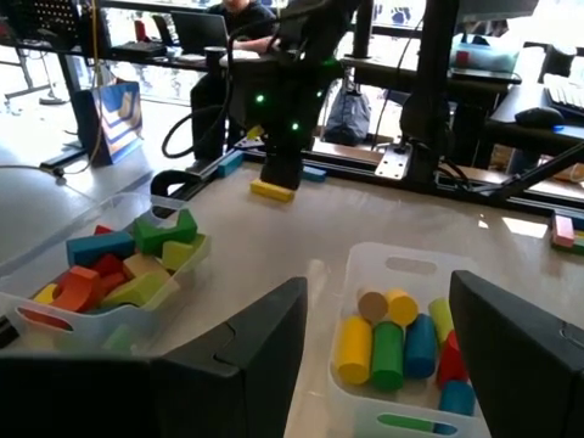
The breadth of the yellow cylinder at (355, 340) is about 1.2 inches.
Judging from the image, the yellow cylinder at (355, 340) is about 2.5 inches long.
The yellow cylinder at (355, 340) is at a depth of 14.7 inches.
